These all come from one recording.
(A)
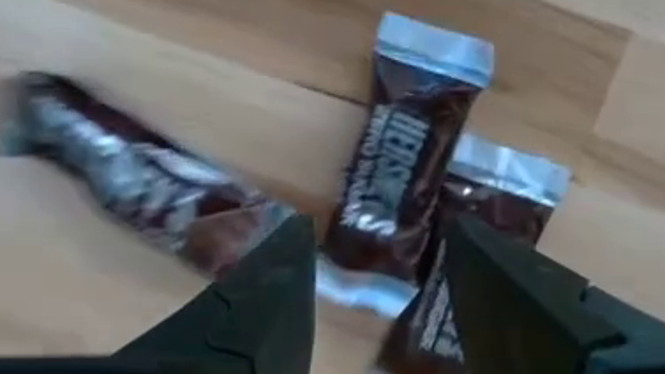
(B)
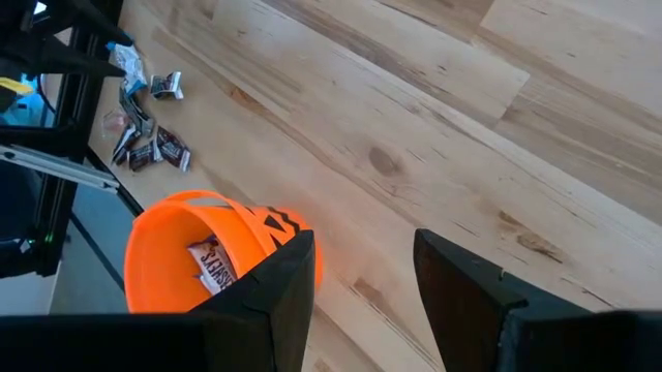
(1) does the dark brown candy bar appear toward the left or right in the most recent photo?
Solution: left
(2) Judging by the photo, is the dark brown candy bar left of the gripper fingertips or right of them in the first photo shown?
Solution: left
